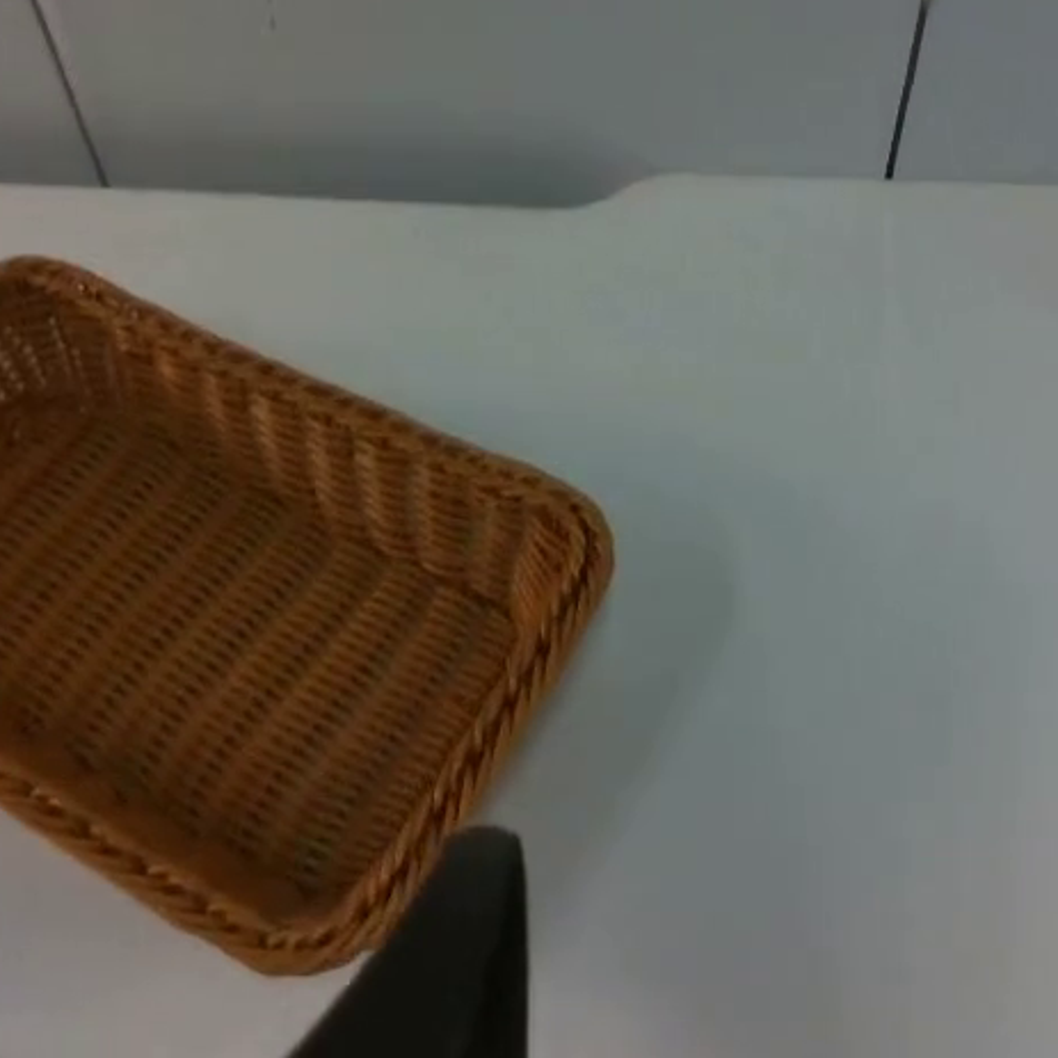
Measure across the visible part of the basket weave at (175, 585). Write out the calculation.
Real size ≈ 19.2 cm
Edges: (39, 830), (294, 373)
Apparent size = sqrt((294 - 39)^2 + (830 - 373)^2) = 523 px
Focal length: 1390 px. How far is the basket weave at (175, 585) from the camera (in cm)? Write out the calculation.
Depth = focal length * real size / apparent size = 1390 * 19.2 / 523 = 51.0 cm
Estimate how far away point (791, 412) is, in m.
0.61
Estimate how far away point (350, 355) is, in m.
0.63
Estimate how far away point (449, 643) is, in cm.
52.4
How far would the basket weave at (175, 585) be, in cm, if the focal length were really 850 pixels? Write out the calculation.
Depth = focal length * real size / apparent size = 850 * 19.2 / 523 = 31.2 cm
